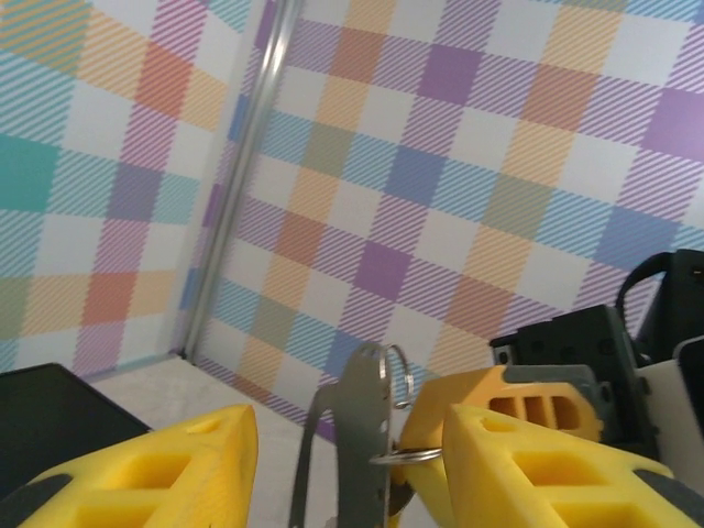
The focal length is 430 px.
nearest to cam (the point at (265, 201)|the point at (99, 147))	point at (99, 147)
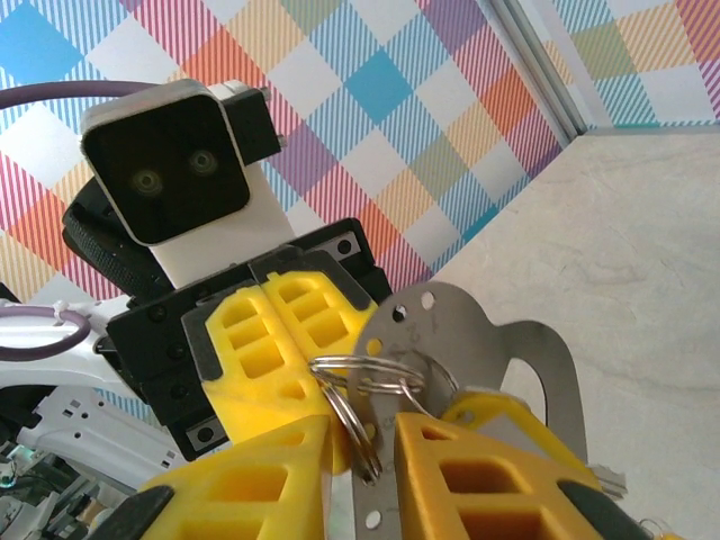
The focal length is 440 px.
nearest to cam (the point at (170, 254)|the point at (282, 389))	point at (282, 389)
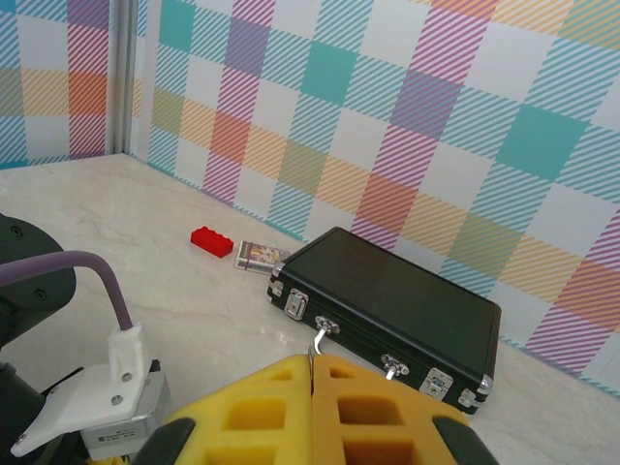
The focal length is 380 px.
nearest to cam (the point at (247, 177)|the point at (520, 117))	point at (520, 117)
